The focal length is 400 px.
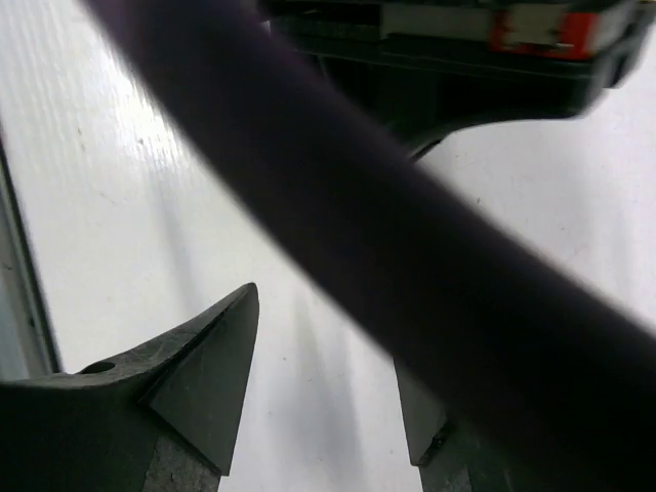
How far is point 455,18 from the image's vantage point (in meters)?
0.087

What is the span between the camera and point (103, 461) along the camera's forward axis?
0.191 feet

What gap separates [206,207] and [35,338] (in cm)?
10.8

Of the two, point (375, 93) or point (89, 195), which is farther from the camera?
point (89, 195)

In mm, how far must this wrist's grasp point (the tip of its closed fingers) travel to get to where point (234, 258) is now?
79

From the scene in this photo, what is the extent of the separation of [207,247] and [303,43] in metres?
0.120

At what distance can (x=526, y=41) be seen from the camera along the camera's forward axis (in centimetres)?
7.9

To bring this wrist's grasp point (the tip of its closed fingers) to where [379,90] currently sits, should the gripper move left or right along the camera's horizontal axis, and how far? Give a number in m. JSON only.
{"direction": "right", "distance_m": 0.019}

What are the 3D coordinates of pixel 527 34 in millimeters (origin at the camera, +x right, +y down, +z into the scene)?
(38, -41, 79)

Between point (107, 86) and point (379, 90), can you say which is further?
point (107, 86)

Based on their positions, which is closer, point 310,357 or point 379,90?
point 379,90

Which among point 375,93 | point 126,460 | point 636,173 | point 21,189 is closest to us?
point 126,460

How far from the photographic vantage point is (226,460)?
10.9 centimetres

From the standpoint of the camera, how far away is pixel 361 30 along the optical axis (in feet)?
0.357

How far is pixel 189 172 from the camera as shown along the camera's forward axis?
0.205 meters

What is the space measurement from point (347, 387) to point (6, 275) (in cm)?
18.3

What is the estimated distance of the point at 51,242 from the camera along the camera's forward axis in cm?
19.8

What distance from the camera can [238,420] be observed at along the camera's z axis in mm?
121

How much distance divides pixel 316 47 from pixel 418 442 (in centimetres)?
11.4

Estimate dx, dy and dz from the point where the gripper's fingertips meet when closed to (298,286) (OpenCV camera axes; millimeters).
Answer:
(-15, 5, 68)

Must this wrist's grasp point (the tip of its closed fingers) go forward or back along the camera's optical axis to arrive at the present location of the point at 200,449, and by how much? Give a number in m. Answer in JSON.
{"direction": "back", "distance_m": 0.061}

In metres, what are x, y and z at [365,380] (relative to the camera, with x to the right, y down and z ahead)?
(0.016, 0.077, 0.227)

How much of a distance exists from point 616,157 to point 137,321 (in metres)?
0.287

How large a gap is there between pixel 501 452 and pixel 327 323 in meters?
0.169

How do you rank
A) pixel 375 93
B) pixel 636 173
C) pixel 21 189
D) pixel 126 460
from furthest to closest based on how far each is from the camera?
pixel 636 173 > pixel 21 189 > pixel 375 93 > pixel 126 460

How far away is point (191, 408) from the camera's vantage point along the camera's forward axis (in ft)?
0.275

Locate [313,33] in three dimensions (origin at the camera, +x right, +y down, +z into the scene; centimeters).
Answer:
(-0.7, -6.4, 12.2)
